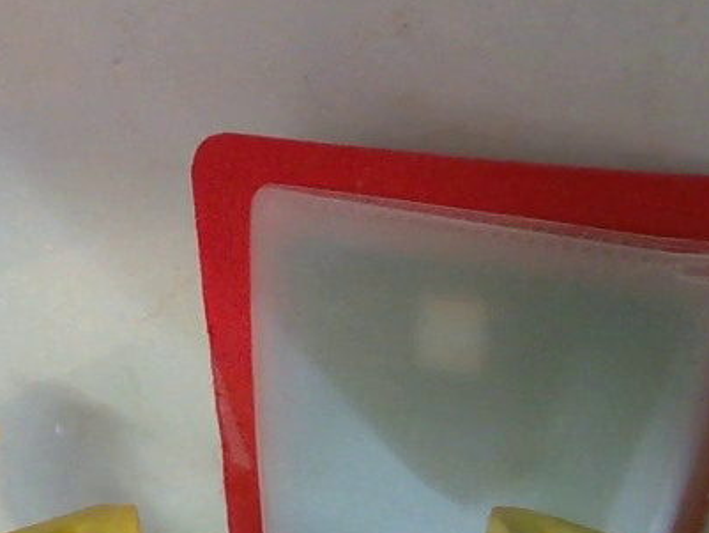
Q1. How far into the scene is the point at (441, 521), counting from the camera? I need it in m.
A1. 0.106 m.

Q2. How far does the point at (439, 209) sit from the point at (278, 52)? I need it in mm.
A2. 46 mm.

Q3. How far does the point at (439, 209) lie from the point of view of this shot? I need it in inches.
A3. 3.5 in.

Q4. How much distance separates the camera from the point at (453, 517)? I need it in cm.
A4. 10.5 cm.

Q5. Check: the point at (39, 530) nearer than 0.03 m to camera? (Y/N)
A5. N.

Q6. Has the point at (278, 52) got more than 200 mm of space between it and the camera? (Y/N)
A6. N.

